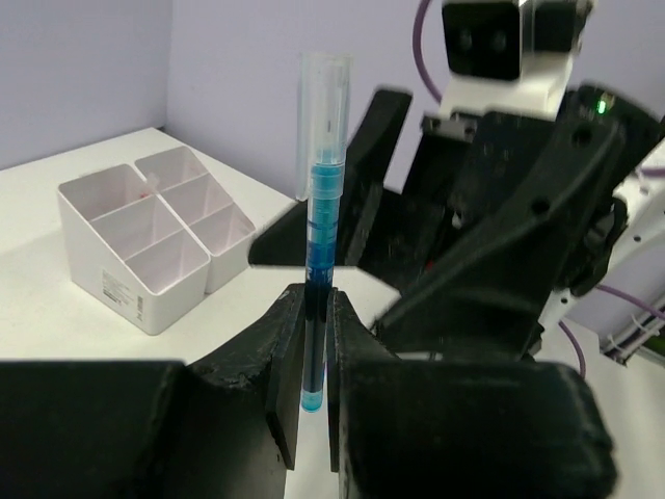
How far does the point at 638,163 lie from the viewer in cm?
22.7

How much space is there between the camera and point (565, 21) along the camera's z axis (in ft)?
0.59

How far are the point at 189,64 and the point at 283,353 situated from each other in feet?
2.85

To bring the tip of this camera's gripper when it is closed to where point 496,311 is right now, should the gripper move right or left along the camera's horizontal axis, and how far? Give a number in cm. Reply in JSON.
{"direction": "right", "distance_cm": 7.2}

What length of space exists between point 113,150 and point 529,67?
2.495 ft

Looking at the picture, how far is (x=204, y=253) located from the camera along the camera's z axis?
506 mm

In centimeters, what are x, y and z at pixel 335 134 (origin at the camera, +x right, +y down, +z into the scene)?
(0.1, -3.3, 11.4)

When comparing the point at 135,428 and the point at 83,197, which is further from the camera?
the point at 83,197

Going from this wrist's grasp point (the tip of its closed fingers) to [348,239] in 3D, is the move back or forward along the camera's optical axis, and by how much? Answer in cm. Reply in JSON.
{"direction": "forward", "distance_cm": 6.8}

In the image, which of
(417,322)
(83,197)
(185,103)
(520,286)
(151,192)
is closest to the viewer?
(417,322)

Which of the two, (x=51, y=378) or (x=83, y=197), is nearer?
(x=51, y=378)

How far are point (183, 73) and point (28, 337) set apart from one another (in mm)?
603

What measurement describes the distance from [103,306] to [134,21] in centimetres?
52.0

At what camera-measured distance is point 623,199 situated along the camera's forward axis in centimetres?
31.1

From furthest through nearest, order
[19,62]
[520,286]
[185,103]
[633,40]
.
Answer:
[185,103] > [19,62] > [633,40] > [520,286]

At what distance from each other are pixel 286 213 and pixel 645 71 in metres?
0.61

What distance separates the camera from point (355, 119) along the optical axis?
725 mm

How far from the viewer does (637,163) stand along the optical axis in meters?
0.23

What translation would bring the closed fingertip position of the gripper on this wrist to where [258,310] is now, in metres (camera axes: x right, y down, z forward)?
(-0.095, 0.061, 0.408)

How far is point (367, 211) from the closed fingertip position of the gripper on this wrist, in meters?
0.09

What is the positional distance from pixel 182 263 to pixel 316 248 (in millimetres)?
440

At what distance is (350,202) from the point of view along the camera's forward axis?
205 mm

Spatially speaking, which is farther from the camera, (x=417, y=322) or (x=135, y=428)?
(x=417, y=322)

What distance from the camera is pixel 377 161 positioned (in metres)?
0.21

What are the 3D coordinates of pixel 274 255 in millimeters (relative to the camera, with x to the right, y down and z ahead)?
(-26, 1, 184)

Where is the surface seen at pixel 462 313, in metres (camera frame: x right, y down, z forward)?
(0.049, 0.023, 0.153)

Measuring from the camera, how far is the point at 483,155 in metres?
0.19
